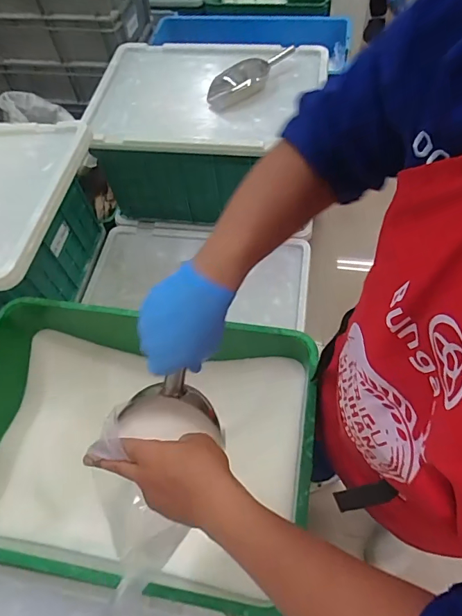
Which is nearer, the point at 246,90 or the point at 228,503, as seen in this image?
the point at 228,503

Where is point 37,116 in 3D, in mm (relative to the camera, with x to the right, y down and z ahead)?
(-695, -686, 1481)

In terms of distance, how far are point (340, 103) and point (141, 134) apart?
800 millimetres

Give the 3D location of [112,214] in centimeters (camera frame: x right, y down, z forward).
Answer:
(-39.8, -31.3, 138.5)

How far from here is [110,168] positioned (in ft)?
4.499

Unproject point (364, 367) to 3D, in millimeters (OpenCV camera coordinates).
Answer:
(111, 49, 343)

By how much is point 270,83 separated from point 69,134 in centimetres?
56.8

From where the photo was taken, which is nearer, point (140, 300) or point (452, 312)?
point (452, 312)

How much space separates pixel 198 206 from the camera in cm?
123.5

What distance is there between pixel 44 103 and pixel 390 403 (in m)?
1.579

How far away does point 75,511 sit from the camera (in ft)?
2.839

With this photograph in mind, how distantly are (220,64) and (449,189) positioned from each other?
1099 mm

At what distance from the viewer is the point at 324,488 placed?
1.265 meters

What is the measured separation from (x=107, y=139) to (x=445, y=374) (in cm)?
103.2

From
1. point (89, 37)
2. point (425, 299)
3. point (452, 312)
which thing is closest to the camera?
point (452, 312)

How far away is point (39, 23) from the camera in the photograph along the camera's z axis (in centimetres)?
128.1

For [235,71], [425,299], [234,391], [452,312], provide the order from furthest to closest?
1. [235,71]
2. [234,391]
3. [425,299]
4. [452,312]

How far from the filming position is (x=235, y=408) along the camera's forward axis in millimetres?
796

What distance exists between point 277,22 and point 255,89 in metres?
0.477

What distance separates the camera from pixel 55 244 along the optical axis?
41.79 inches

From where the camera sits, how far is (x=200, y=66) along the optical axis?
1.210 m

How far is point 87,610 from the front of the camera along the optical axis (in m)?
0.660

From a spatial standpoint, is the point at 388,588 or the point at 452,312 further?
the point at 388,588
